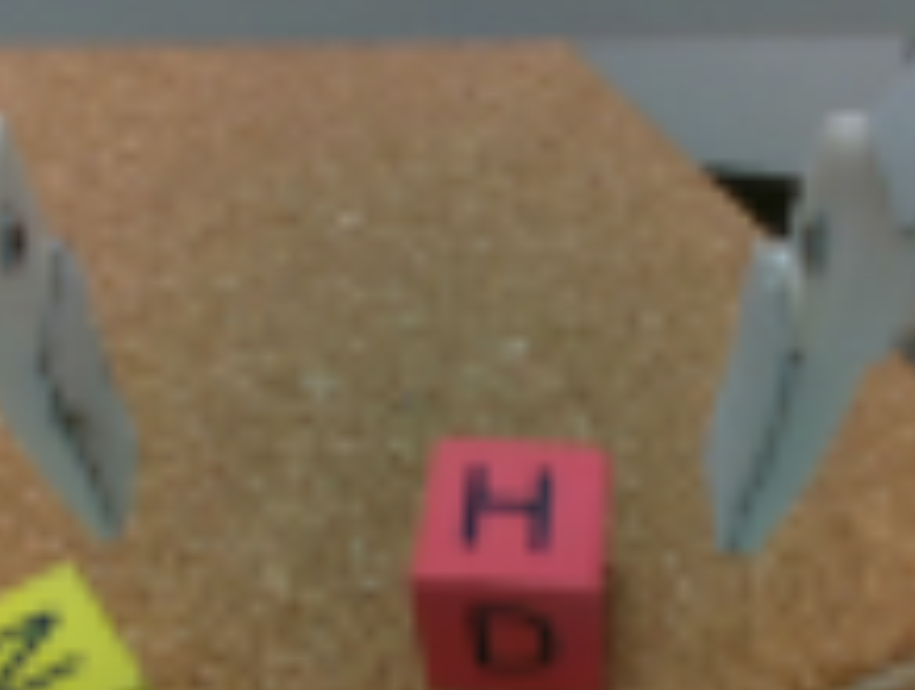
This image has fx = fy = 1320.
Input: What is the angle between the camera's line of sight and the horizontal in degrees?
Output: 40
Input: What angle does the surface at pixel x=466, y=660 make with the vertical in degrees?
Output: 1
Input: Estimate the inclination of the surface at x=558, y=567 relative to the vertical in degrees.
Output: 85
